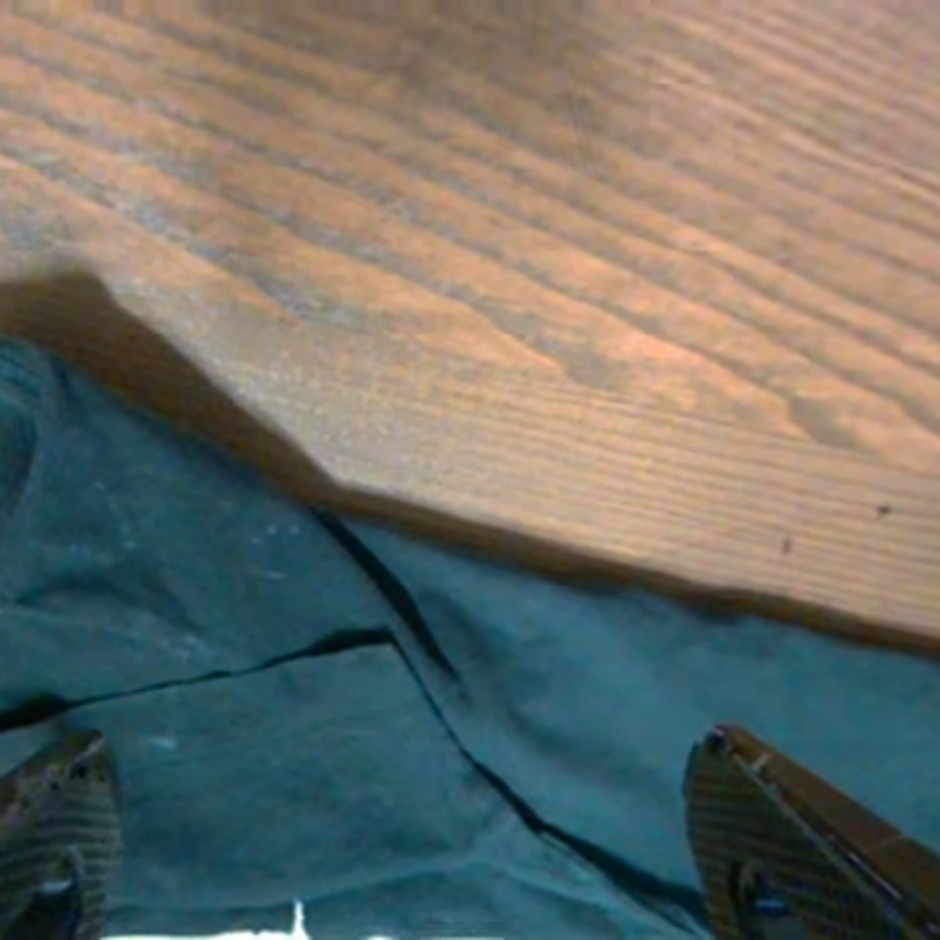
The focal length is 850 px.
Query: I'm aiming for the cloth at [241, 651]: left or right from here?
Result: left
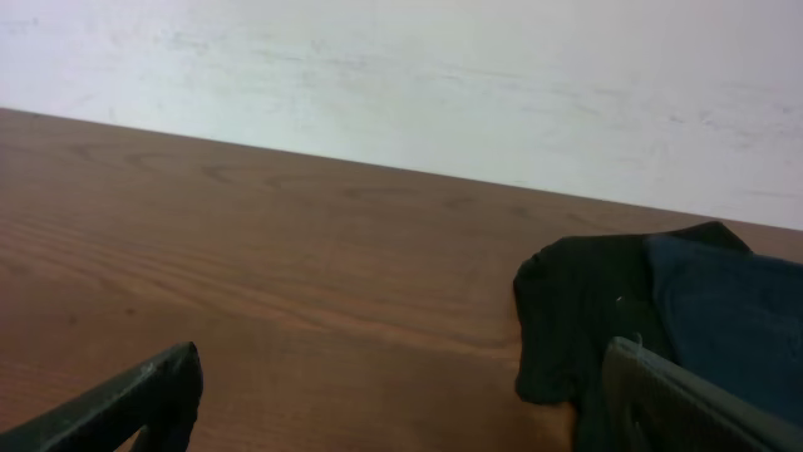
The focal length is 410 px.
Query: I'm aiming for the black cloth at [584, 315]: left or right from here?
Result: right
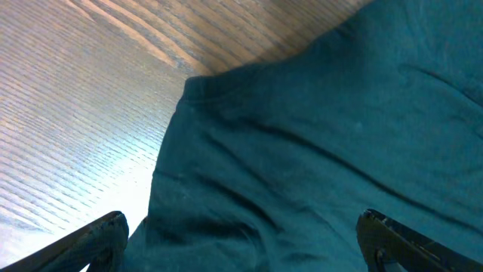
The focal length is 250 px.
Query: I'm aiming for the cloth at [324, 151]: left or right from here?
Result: right
